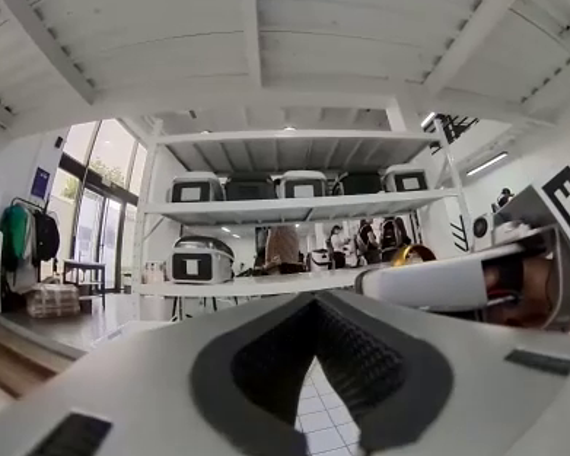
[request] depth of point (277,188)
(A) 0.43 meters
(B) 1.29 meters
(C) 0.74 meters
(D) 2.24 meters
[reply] (B)
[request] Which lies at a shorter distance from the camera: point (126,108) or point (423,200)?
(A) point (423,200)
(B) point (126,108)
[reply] (A)
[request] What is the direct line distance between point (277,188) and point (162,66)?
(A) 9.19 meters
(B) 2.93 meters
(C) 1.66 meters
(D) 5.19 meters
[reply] (C)
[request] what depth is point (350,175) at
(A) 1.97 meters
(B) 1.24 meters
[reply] (B)
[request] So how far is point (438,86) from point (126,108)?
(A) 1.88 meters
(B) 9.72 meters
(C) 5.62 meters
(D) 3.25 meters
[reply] (D)
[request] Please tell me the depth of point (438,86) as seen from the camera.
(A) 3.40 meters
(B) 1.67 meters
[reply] (B)
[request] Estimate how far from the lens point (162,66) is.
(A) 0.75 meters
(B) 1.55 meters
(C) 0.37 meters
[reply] (B)
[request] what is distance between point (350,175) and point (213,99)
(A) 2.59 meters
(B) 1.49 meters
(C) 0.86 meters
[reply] (B)
